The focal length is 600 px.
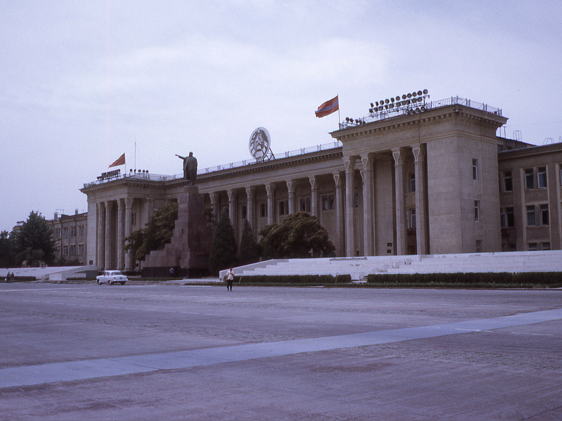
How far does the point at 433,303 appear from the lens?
2189 cm

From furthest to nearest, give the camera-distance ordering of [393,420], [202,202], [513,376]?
1. [202,202]
2. [513,376]
3. [393,420]

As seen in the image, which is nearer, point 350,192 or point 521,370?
point 521,370

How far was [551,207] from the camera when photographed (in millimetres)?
56379

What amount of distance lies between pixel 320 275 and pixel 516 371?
38057mm

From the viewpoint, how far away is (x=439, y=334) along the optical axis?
41.1ft

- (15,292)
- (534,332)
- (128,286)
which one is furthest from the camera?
(128,286)

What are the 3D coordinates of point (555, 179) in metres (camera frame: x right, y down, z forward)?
(25.46, -2.85, 55.91)

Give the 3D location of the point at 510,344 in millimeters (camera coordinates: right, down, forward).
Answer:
(4162, 2429, 10920)

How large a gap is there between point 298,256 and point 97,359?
5436cm

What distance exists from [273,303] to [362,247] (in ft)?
148

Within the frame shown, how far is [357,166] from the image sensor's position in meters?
66.3

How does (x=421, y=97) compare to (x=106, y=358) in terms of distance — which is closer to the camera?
(x=106, y=358)

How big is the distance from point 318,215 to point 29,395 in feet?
229

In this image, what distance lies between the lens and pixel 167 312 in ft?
66.8

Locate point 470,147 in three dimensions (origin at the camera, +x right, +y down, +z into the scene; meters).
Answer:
(17.87, -5.92, 56.79)

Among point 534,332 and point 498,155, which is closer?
point 534,332

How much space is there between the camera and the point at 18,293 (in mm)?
40335

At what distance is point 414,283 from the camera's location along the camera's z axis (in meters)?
37.0

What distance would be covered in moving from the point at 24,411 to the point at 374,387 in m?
4.04

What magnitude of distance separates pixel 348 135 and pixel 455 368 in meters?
56.2

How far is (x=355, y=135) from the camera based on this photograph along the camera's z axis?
6320 centimetres

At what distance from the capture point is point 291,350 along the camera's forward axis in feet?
35.2
